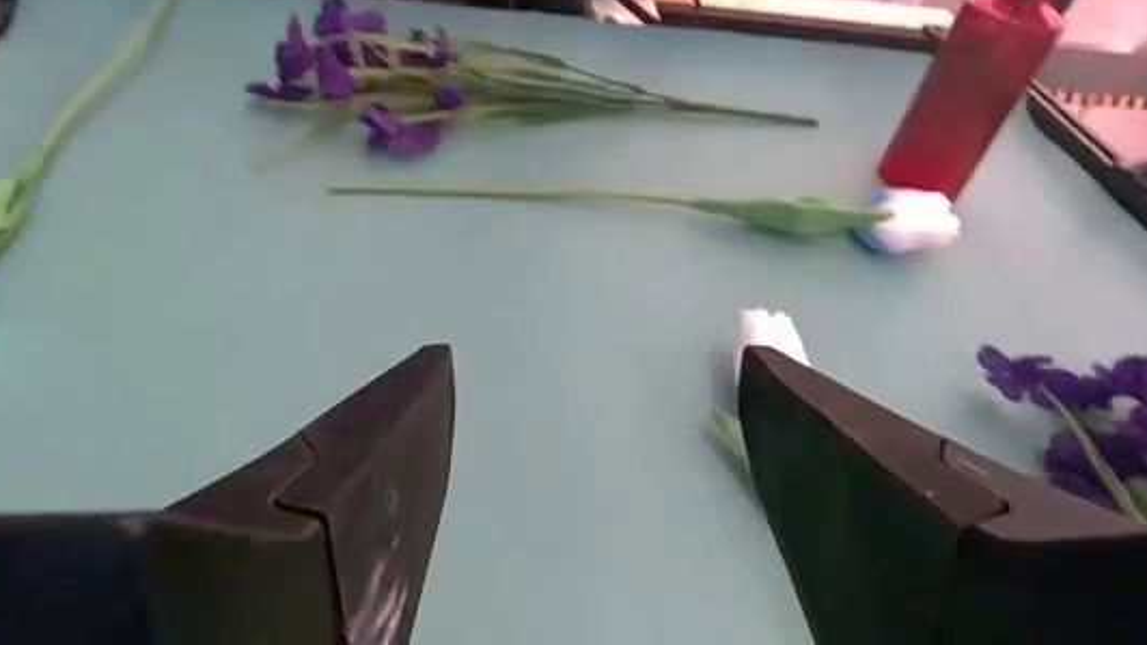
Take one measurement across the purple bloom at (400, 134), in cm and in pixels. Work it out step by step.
Actual span ≈ 4.2 cm
Edges: (365, 124), (436, 145)
Span in the image = √((436 − 365)² + (145 − 124)²) = 74 px
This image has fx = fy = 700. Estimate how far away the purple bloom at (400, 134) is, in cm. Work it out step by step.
Distance from the camera = focal length × actual span / span in the image = 700 × 4.2 / 74 = 39.7 cm
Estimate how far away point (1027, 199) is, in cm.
44.3
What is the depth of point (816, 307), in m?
0.35
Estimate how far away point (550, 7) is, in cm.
52.3
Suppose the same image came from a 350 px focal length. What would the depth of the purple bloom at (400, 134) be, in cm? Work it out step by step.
Distance from the camera = focal length × actual span / span in the image = 350 × 4.2 / 74 = 19.9 cm
